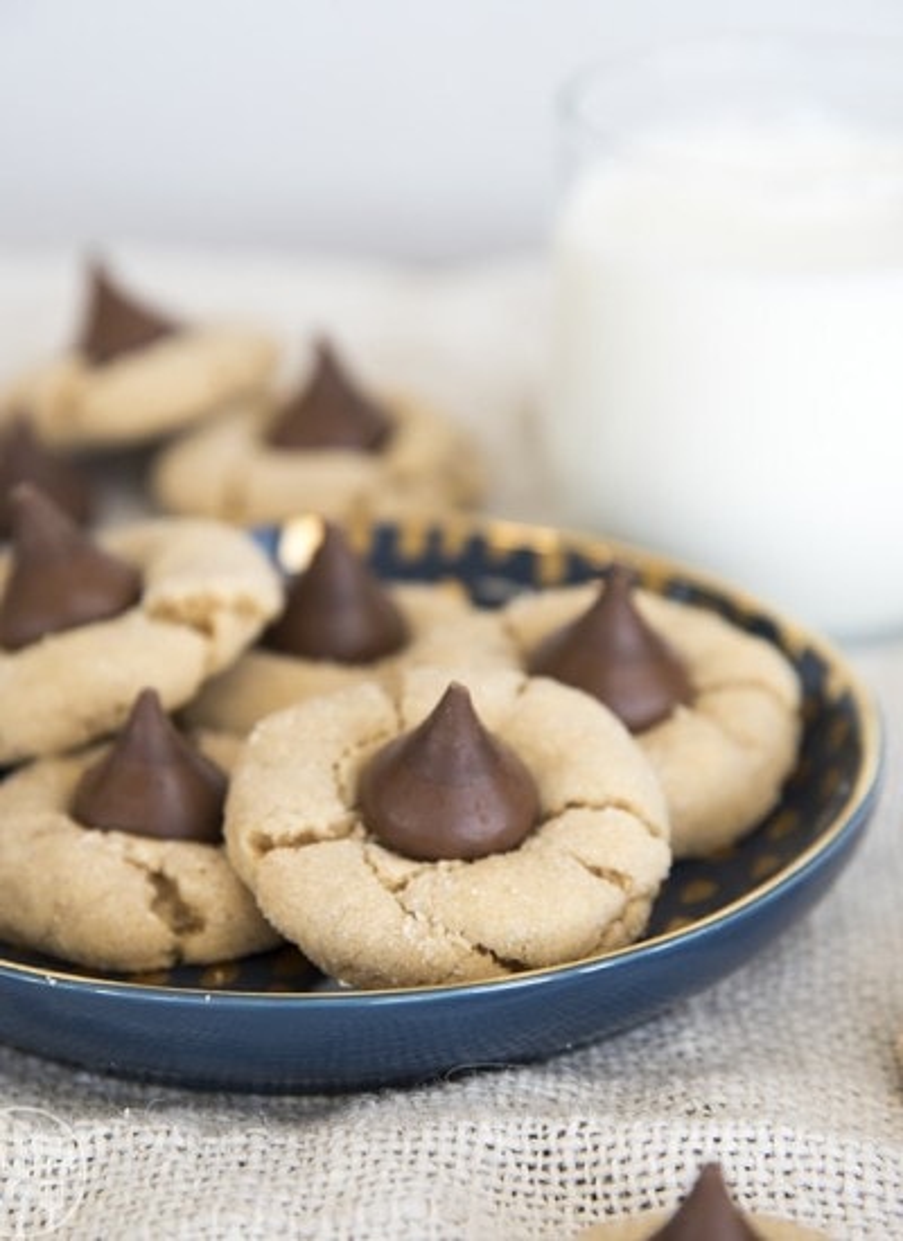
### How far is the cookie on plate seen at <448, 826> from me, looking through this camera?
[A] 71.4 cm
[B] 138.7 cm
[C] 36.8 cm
[C]

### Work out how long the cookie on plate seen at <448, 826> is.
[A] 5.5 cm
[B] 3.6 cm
[A]

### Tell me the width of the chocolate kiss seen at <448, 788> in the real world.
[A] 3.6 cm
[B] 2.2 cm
[B]

